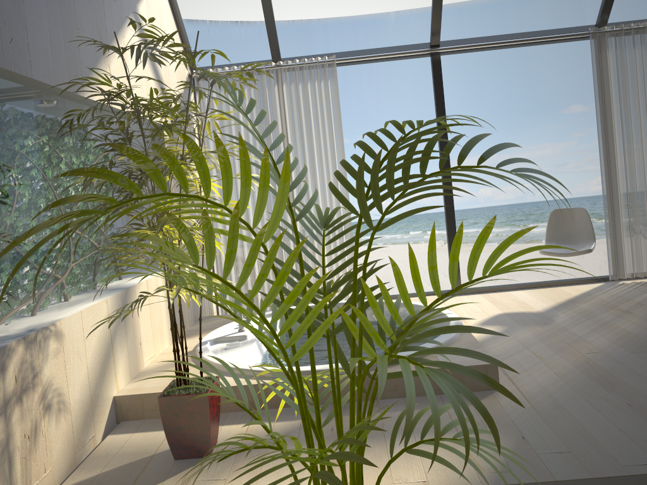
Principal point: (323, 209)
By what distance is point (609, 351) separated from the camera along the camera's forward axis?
9.77 ft

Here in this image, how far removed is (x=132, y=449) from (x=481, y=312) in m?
2.64

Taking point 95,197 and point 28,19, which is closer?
point 95,197

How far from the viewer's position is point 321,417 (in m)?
2.48

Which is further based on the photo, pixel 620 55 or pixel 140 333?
pixel 620 55

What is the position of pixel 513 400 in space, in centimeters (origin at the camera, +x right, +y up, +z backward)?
(30, -30, -87)

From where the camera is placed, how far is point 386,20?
1484 cm

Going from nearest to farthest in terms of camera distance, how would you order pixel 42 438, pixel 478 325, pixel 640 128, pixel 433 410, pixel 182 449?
pixel 433 410 < pixel 42 438 < pixel 182 449 < pixel 478 325 < pixel 640 128

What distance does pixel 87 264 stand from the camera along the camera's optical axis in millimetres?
2632

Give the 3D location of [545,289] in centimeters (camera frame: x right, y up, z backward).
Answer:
(185, -67, -465)

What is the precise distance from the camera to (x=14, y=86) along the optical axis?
2174mm

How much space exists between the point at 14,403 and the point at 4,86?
3.78ft

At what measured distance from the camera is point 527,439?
2.10m

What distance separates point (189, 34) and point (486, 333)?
14148mm

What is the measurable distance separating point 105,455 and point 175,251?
1.88 meters

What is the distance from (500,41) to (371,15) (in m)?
11.0

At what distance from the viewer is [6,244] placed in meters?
2.02

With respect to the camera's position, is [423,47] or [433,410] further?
[423,47]

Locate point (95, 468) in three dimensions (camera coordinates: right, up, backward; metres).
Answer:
(-0.90, -1.02, -2.21)

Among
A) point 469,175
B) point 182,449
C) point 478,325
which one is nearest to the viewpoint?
point 469,175

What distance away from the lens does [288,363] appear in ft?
3.43

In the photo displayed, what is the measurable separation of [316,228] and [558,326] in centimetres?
271

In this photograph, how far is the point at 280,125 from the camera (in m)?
4.68
